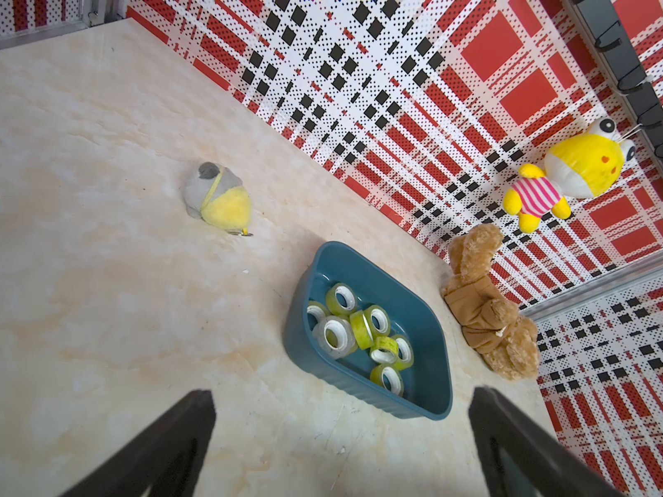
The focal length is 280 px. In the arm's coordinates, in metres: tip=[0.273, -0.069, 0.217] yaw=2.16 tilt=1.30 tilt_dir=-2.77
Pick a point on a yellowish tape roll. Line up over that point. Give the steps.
Yellowish tape roll: pixel (357, 318)
Where the gripper would land: (173, 472)
Gap right in the image ≈ 0.169 m
Gap up in the image ≈ 0.168 m
Image right, in the arm's axes = (cos(yaw), sin(yaw)) = (cos(2.16), sin(2.16)) = (-0.556, 0.831)
Image up, in the arm's axes = (-sin(yaw), cos(yaw)) = (-0.831, -0.556)
Move = gap right × image right + gap up × image up = 0.169 × (-0.556, 0.831) + 0.168 × (-0.831, -0.556) = (-0.234, 0.047) m
Target = tip + move = (0.273, -0.069) + (-0.234, 0.047) = (0.039, -0.022) m
Length of the move = √((-0.234)² + 0.047²) = 0.239 m
Already lined up (within 0.02 m)? 0.239 ≥ 0.02, so no
